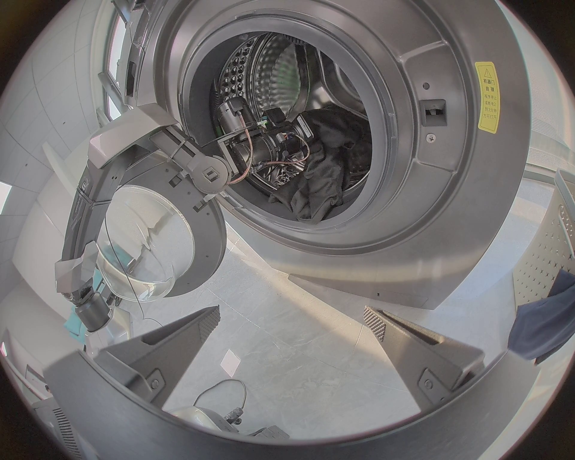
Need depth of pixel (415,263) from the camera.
Roughly 19.6 cm.
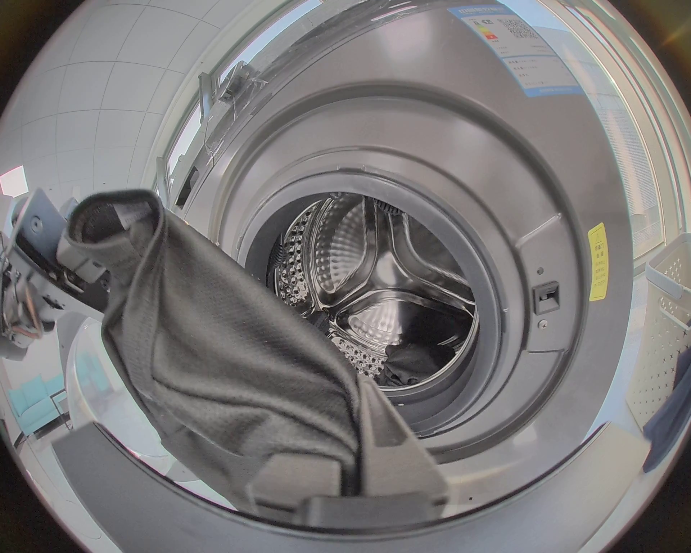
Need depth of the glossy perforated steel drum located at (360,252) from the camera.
Roughly 46.4 cm.
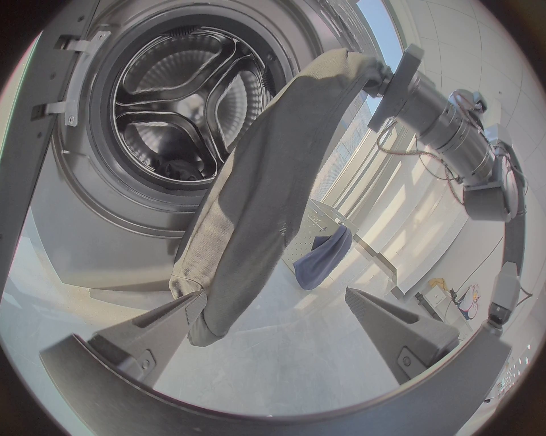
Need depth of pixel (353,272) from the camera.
Roughly 116.0 cm.
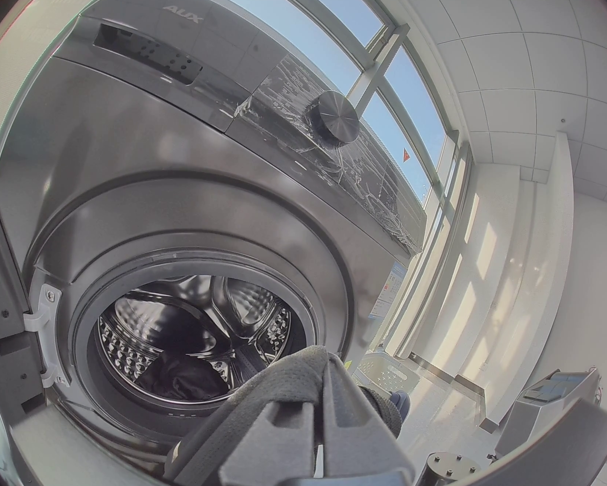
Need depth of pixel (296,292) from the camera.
Roughly 22.1 cm.
